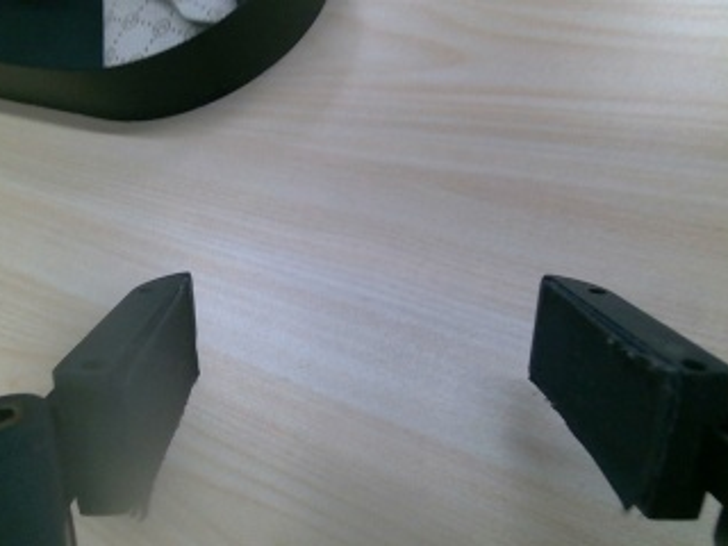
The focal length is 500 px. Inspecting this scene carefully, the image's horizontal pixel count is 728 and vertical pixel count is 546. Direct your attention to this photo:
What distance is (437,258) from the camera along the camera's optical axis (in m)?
0.153

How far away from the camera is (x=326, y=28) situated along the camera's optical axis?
208mm

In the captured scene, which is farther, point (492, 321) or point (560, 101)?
point (560, 101)

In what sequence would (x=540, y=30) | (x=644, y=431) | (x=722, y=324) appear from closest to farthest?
1. (x=644, y=431)
2. (x=722, y=324)
3. (x=540, y=30)

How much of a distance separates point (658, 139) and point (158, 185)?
173mm

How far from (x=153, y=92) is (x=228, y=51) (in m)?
0.035

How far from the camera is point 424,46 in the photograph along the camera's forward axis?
0.192 m

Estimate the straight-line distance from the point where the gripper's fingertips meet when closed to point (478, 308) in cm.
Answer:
4.6

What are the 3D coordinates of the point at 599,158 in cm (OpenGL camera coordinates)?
(7.2, 3.5, -15.8)

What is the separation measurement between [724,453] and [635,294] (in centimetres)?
7.7

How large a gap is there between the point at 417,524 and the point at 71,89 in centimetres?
20.9

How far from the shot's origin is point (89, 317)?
0.546 ft

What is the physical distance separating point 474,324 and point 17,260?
175mm

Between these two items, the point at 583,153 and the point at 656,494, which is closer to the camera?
the point at 656,494

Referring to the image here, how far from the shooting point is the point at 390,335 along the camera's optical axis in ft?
0.476

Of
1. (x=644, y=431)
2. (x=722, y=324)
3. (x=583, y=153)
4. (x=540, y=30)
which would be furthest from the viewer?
(x=540, y=30)

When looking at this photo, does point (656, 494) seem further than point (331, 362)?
No

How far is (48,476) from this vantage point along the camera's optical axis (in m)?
0.051

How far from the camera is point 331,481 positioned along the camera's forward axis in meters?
0.131

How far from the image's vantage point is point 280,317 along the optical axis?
0.154 metres

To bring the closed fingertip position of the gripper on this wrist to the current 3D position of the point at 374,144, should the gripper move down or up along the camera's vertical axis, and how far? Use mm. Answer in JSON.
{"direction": "up", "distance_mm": 52}

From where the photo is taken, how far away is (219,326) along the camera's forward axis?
15.6 centimetres

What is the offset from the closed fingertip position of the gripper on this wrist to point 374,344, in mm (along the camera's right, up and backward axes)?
(4, -14, -32)

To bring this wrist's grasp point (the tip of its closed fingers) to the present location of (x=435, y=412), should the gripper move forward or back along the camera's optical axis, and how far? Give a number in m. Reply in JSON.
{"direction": "forward", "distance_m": 0.021}

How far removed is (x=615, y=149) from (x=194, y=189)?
0.144 meters

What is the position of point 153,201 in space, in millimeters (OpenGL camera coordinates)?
(-82, 28, -185)

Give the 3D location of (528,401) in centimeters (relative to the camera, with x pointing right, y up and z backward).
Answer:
(4.2, -3.3, -13.1)
